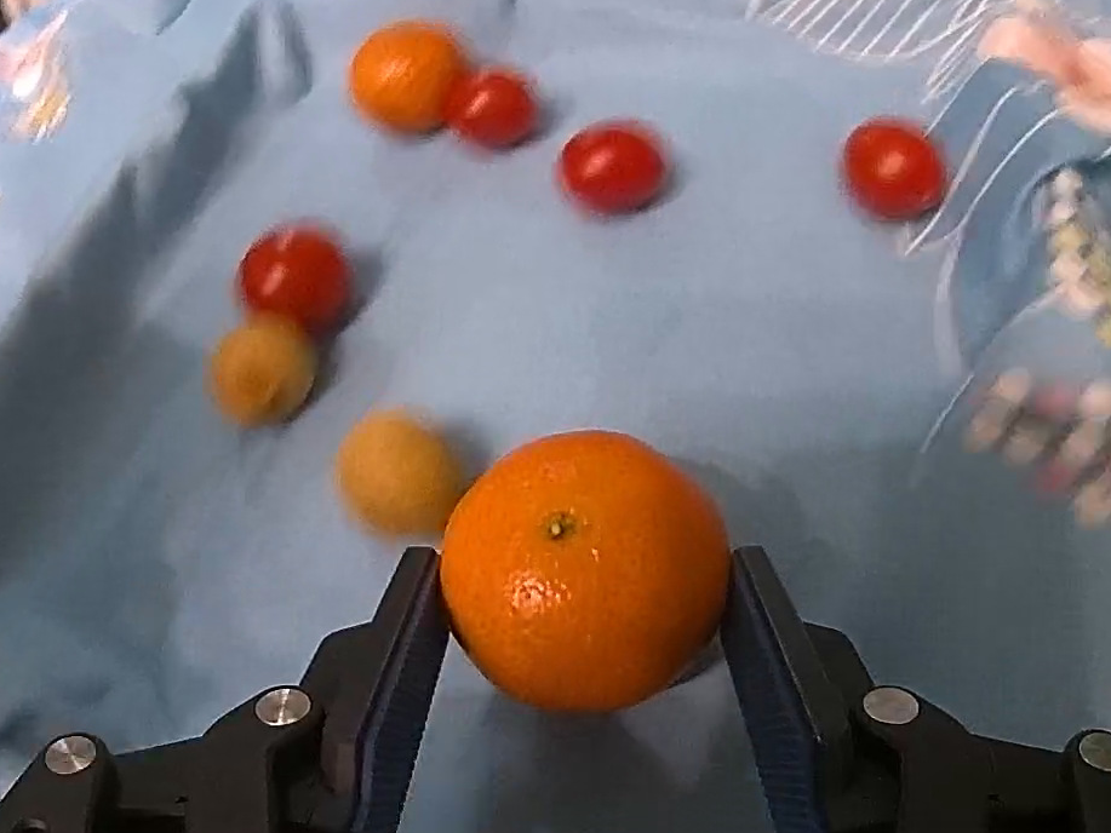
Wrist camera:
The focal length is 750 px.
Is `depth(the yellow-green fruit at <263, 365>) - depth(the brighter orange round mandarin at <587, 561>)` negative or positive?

Positive.

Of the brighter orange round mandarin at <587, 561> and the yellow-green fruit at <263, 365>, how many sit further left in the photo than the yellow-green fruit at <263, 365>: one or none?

None.

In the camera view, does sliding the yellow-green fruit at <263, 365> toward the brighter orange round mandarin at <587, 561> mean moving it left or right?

Right.

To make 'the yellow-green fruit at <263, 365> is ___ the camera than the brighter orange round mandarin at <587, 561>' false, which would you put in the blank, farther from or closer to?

Closer to.

